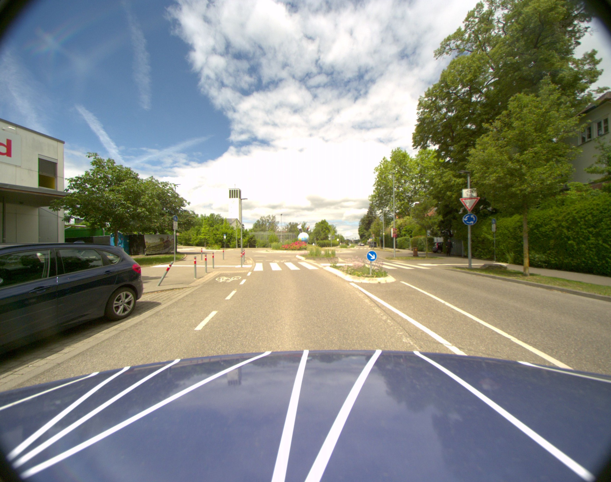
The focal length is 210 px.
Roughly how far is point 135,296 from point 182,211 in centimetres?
2112

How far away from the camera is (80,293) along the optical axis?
3587 millimetres

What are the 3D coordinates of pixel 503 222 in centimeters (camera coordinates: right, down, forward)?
(1404, -152, 1528)

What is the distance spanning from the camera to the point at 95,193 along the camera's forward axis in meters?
12.2

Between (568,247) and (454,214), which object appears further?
(454,214)

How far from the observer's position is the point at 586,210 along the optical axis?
9.84 metres

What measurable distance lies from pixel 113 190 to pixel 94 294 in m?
12.2

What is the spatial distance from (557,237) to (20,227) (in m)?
35.2

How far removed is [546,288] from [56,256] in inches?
506

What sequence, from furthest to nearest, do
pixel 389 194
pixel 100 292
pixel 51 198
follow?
pixel 389 194, pixel 51 198, pixel 100 292

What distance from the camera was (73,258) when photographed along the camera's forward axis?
3.67 meters

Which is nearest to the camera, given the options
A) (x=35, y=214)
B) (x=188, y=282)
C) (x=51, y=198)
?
(x=188, y=282)

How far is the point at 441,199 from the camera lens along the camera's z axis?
2574 centimetres

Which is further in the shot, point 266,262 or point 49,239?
point 49,239

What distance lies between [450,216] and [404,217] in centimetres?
3282

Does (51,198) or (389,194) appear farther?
(389,194)

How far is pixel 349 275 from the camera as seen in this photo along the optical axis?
861 centimetres

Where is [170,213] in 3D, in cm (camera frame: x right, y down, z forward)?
(-1340, -292, 2117)

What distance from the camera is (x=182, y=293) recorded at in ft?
23.4

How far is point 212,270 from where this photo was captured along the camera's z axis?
12.1 m

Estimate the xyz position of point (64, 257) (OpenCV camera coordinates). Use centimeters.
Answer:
(-409, 24, 362)

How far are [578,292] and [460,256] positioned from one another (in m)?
16.1

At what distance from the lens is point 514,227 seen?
13926 mm
